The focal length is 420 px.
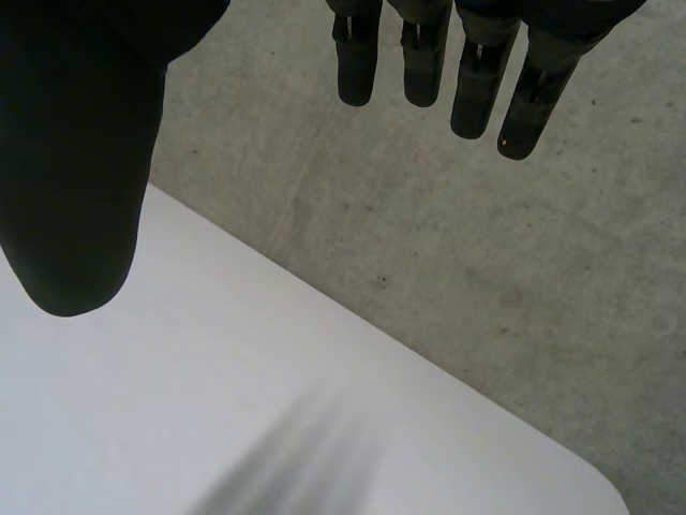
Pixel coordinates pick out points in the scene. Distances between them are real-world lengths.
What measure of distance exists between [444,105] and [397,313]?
333 millimetres

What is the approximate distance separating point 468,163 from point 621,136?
0.199 metres

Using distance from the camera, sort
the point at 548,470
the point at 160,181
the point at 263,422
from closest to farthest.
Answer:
the point at 263,422, the point at 548,470, the point at 160,181

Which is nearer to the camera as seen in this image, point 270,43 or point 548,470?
point 548,470

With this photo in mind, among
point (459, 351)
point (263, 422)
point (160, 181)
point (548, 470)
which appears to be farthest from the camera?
point (160, 181)

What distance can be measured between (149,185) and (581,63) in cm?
74.9

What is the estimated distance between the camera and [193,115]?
77.5cm

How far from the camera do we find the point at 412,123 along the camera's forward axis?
0.649m

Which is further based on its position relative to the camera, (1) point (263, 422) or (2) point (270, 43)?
(2) point (270, 43)

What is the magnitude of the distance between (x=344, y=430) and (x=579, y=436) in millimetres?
423

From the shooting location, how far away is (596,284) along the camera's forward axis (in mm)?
595

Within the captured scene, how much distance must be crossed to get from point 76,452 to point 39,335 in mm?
124

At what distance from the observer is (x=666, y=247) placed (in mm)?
562

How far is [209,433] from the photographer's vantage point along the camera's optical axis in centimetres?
34.0

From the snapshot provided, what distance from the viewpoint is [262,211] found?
2.477ft

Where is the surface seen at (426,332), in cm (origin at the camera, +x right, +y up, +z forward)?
(14.1, -12.6, 68.6)

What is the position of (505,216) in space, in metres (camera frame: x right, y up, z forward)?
(0.245, 0.056, 0.623)

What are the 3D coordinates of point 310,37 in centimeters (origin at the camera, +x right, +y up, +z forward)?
(-4.7, 35.3, 68.4)

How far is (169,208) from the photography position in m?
0.753

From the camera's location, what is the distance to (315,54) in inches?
26.97

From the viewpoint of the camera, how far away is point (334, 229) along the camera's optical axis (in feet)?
2.343

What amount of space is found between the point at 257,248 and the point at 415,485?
0.488 meters

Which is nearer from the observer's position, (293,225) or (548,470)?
(548,470)
